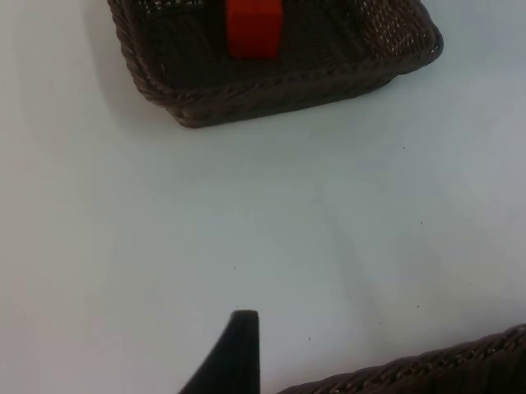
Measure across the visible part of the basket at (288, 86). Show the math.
Actual span: about 27.3 cm
Edges: (126, 64), (427, 64)
Span in pixels = 427 - 126 = 301 px
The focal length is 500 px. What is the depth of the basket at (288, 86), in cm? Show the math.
Depth = focal length * actual span / span in pixels = 500 * 27.3 / 301 = 45.3 cm
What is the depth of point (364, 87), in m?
0.51
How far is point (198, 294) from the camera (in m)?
0.40
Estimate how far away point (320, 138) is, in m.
0.50
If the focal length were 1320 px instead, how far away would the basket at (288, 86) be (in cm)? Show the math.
Depth = focal length * actual span / span in pixels = 1320 * 27.3 / 301 = 119.7 cm
